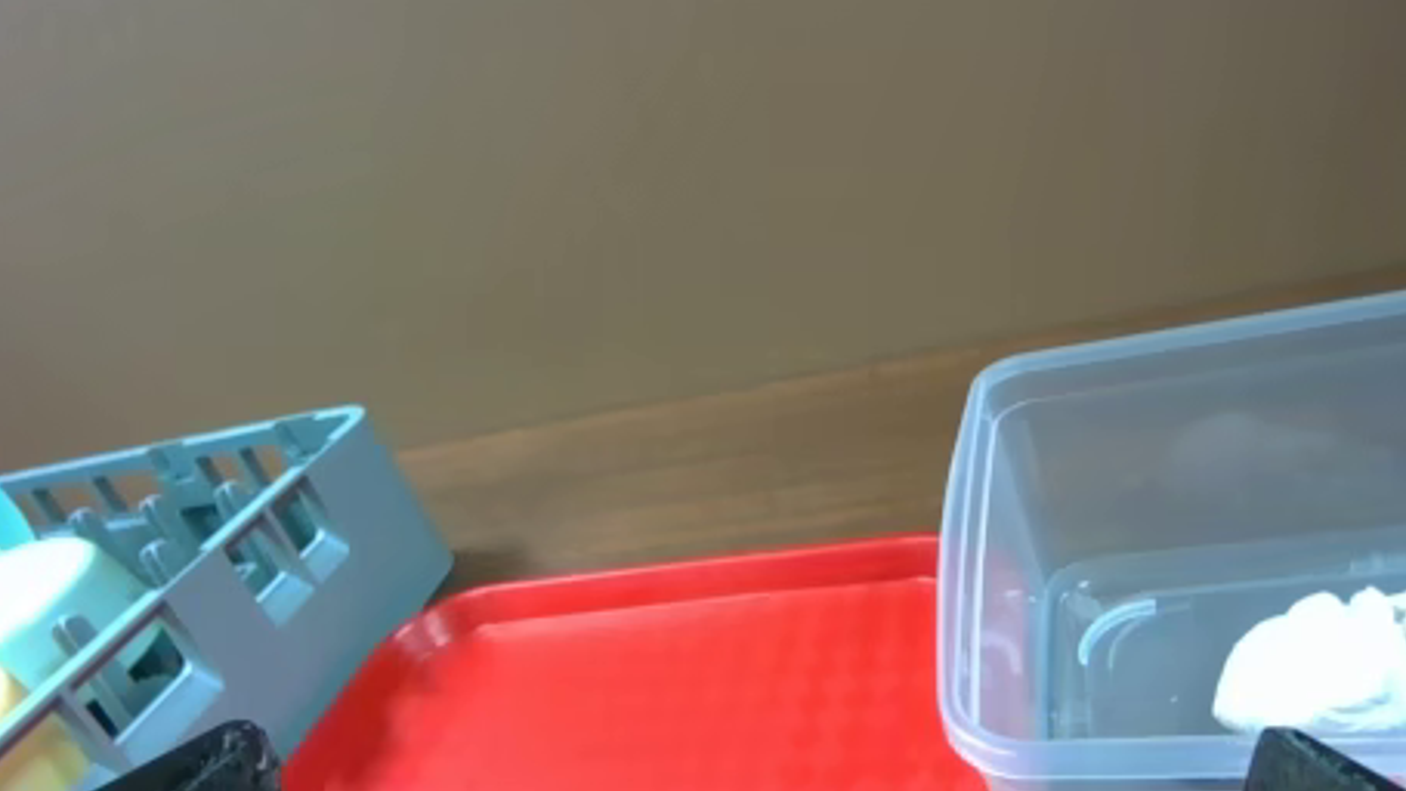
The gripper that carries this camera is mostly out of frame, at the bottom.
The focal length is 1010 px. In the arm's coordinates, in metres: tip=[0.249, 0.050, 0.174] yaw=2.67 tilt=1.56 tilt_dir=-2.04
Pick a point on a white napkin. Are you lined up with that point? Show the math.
White napkin: at (1358, 665)
Where the gripper would land if lowered straight down: below the picture
Gap right in the picture ≈ 0.124 m
Gap up in the picture ≈ 0.142 m
Picture right, in the arm's axes = (cos(yaw), sin(yaw)) = (cos(2.67), sin(2.67)) = (-0.891, 0.454)
Picture up, in the arm's axes = (-sin(yaw), cos(yaw)) = (-0.454, -0.891)
Move = gap right · picture right + gap up · picture up = 0.124 · (-0.891, 0.454) + 0.142 · (-0.454, -0.891) = (-0.175, -0.070) m
Target = tip + move = (0.249, 0.050) + (-0.175, -0.070) = (0.074, -0.020) m
Length of the move = √((-0.175)² + (-0.070)²) = 0.188 m
Lined up (within 0.02 m)? 0.188 ≥ 0.02, so no
